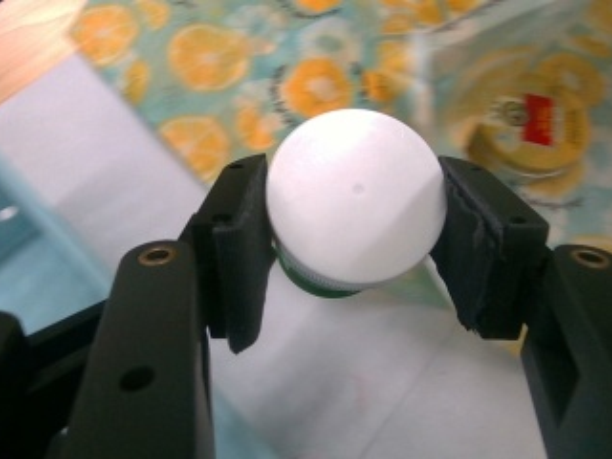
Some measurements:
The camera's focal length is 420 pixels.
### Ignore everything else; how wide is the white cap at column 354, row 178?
1.5 inches

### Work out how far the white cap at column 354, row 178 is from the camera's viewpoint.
3.3 inches

